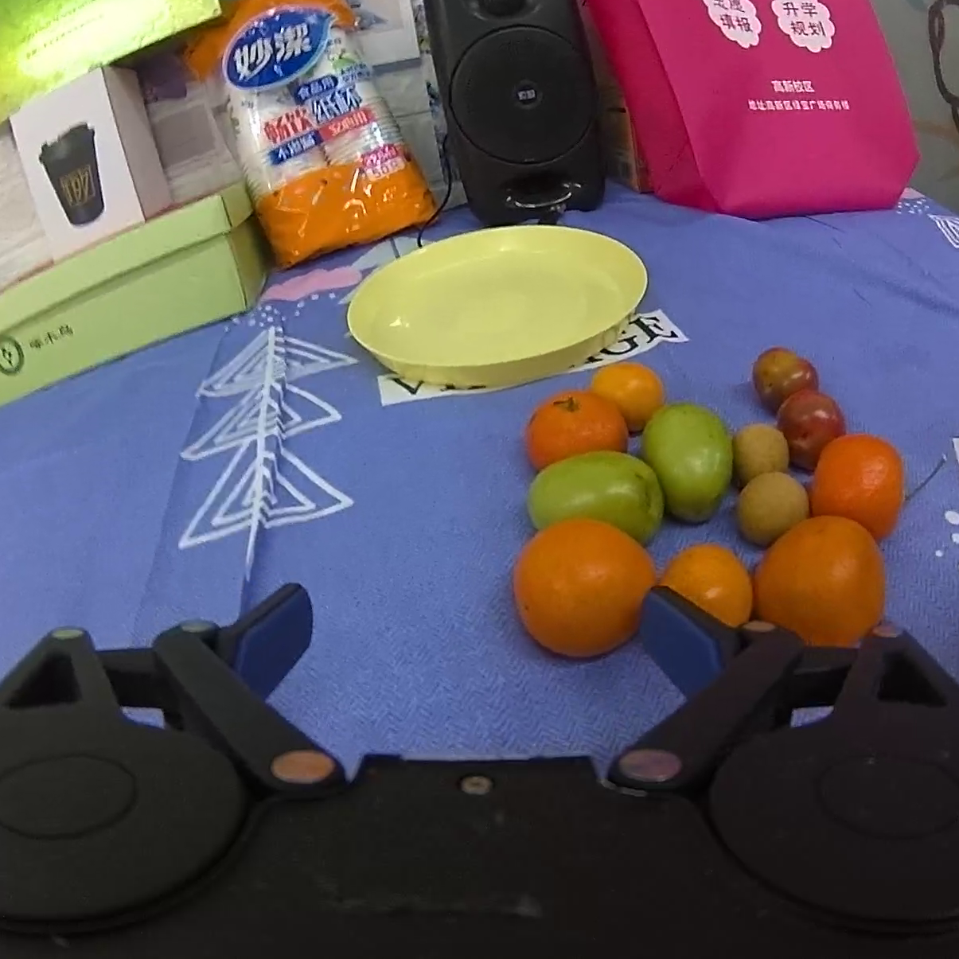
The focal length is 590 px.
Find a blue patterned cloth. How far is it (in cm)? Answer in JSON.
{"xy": [419, 529], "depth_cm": 22.9}
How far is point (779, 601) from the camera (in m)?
0.150
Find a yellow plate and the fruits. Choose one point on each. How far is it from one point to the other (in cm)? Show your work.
Yellow plate: pixel (499, 306), depth ~ 36.4 cm
Fruits: pixel (707, 497), depth ~ 19.9 cm
Offset across the image ~ 12.6 cm
Depth offset = 36.4 - 19.9 = 16.5 cm
Total distance = sqrt(offset across the image**2 + depth offset**2) = sqrt(12.6**2 + 16.5**2) = 20.8 cm
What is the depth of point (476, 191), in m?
0.459
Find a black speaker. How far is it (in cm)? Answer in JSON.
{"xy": [514, 83], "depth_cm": 40.3}
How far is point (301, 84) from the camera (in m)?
0.413
